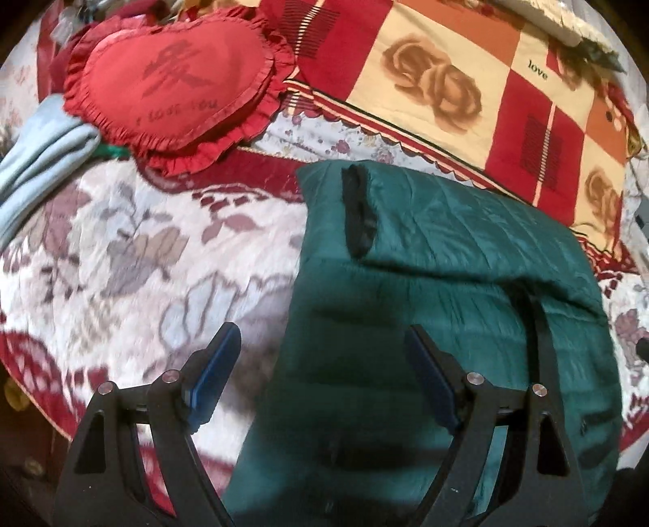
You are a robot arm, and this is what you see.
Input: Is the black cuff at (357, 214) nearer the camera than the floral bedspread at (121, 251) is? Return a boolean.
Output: True
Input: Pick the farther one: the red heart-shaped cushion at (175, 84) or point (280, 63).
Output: Point (280, 63)
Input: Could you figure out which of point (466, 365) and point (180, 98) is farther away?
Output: Point (180, 98)
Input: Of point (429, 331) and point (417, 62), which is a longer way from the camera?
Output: Point (417, 62)
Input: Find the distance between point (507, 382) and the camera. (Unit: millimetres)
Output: 133 millimetres
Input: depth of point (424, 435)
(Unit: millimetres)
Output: 117 millimetres
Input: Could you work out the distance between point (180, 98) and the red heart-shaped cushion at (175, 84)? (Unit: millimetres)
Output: 29 millimetres
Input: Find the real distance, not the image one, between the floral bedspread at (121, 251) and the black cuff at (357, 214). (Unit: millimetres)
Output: 294 millimetres
